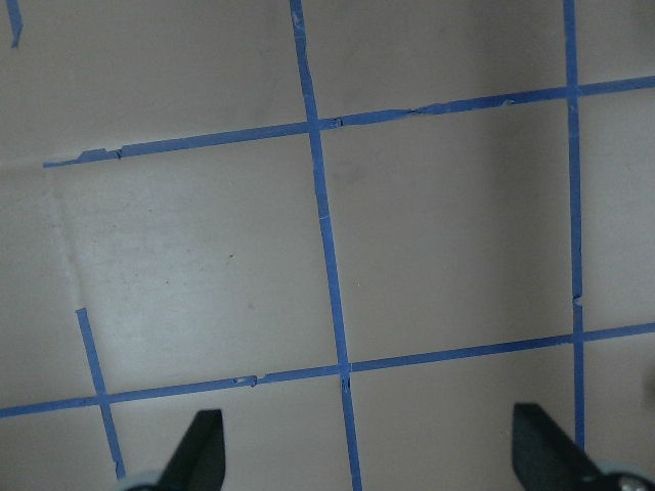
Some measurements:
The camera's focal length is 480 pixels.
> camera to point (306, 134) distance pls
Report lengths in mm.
435 mm
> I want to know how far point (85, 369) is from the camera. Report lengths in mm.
478 mm
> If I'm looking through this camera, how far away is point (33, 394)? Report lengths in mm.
482 mm
